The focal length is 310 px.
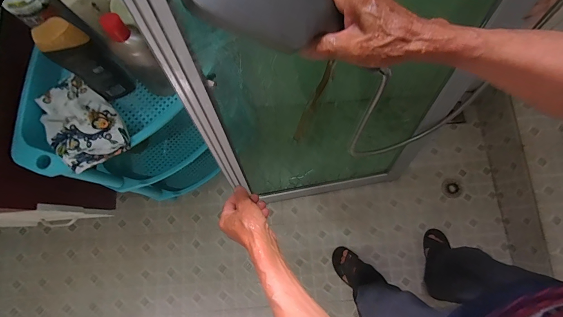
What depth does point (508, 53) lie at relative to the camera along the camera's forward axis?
28.9 cm

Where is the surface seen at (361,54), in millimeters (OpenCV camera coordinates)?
(81, -105, 312)

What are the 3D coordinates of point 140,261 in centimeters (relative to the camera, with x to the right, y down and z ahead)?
(-55.8, 40.8, 121.8)

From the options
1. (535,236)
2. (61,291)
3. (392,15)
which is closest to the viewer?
(392,15)

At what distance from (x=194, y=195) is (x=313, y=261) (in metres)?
0.55

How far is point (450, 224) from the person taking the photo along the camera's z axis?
1230 millimetres

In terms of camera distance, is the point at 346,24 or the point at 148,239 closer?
the point at 346,24

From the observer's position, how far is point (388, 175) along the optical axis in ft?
4.16

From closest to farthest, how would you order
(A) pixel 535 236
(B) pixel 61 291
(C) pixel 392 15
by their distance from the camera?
(C) pixel 392 15 → (A) pixel 535 236 → (B) pixel 61 291

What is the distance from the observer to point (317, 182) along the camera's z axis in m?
1.21

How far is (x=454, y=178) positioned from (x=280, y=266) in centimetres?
113.4

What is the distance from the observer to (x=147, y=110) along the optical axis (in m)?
0.68

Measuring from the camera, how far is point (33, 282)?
120.4 centimetres

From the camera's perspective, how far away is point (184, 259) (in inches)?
48.20

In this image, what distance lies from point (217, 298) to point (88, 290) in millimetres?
510

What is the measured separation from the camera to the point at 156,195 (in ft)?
3.61

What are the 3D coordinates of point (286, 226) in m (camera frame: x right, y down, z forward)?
(0.021, 0.273, 1.246)

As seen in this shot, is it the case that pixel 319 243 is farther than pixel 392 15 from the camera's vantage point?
Yes

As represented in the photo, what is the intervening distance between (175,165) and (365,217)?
2.533 ft

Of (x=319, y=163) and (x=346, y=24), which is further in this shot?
(x=319, y=163)

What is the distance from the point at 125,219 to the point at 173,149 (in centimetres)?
52.6

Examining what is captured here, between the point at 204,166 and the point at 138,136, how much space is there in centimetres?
60.1

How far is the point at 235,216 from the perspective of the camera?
467 millimetres
